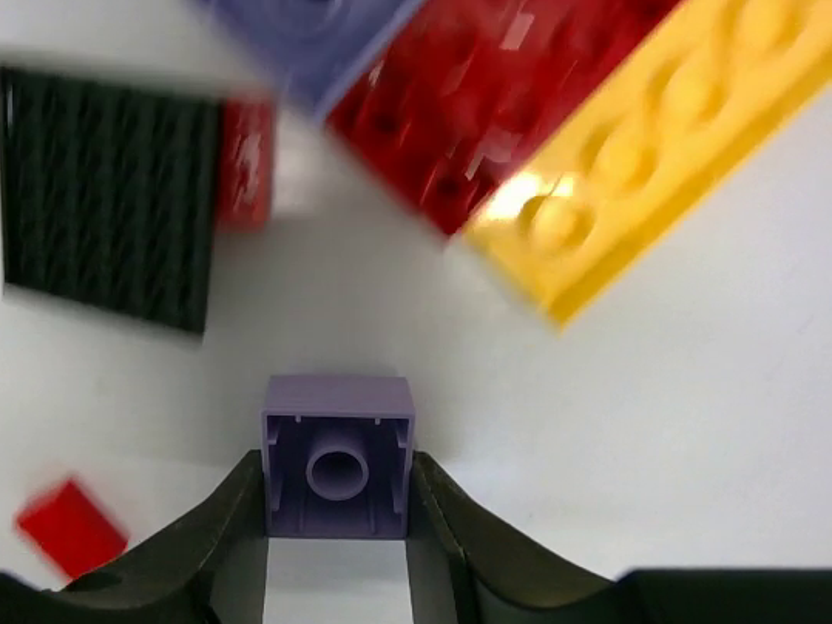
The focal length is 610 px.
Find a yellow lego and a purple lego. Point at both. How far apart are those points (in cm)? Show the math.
Yellow lego: pixel (730, 67), depth: about 11.2 cm
Purple lego: pixel (335, 430), depth: about 12.8 cm
Offset across the image: about 10.1 cm
Depth offset = 12.8 - 11.2 = 1.6 cm
Straight-line distance = sqrt(offset across the image^2 + depth offset^2) = sqrt(10.1^2 + 1.6^2) = 10.2 cm
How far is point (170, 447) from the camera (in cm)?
15.0
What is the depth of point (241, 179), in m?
0.118
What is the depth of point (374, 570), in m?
0.164
